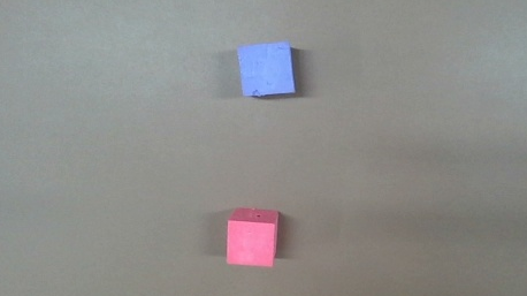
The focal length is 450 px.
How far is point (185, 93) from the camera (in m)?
0.586
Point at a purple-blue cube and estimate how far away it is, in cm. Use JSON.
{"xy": [266, 69], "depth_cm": 53.0}
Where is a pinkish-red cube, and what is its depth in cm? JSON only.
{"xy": [252, 238], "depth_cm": 57.0}
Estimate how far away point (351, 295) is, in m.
0.654
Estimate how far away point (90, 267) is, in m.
0.631
